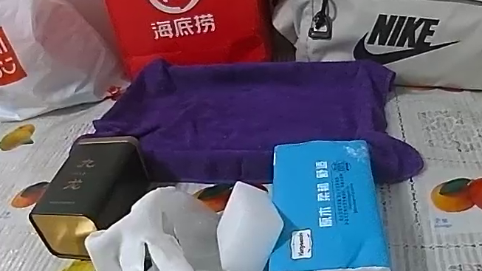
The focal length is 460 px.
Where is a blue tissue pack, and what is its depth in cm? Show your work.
Pixel: (328, 223)
Opposite edges: (280, 235), (383, 222)
Size in pixels = sqrt((383 - 280)^2 + (235 - 222)^2) = 104 px
Physical size: about 7.8 cm
Depth = focal length * physical size / size in pixels = 460 * 7.8 / 104 = 34.5 cm
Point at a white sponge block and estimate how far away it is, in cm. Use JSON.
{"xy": [249, 237], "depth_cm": 32.4}
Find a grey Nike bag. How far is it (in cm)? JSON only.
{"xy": [406, 19], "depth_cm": 54.9}
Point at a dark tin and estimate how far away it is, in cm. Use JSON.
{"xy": [89, 203], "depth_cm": 38.4}
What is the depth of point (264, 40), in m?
0.65
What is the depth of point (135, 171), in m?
0.46
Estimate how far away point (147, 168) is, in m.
0.48
